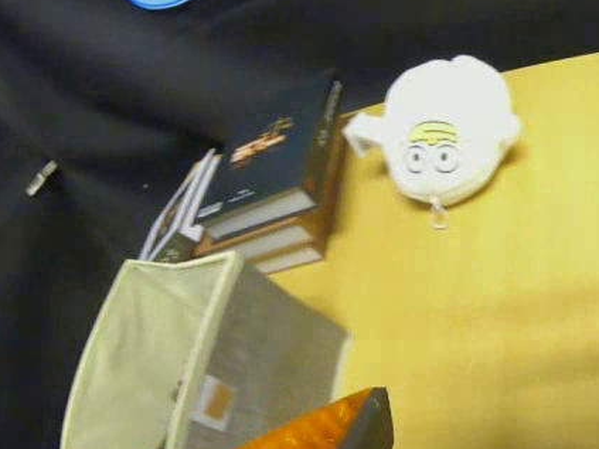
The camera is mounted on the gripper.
Would you say the wooden table at (509, 320) or point (424, 259) is farther from the camera?
Point (424, 259)
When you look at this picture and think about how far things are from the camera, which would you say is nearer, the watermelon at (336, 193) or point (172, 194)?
Not in this picture
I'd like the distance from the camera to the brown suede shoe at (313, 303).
Not in frame
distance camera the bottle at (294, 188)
Not in view
